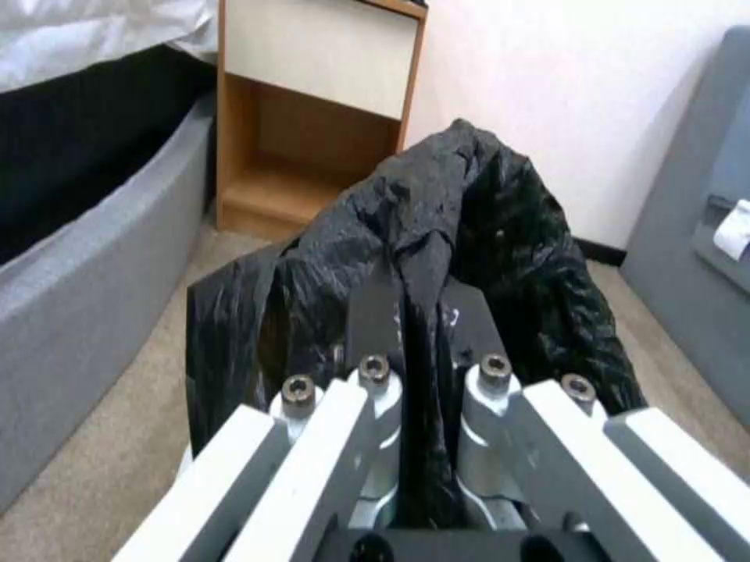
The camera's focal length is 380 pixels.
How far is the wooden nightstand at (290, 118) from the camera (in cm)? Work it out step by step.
Real span ≈ 39.9 cm
Endpoints: (218, 118), (407, 120)
Span in the image = √((407 - 218)² + (120 - 118)²) = 189 px
Depth = focal length × real span / span in the image = 380 × 39.9 / 189 = 80.2 cm
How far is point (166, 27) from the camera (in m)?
0.56
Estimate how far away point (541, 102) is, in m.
1.10
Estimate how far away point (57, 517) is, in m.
0.42
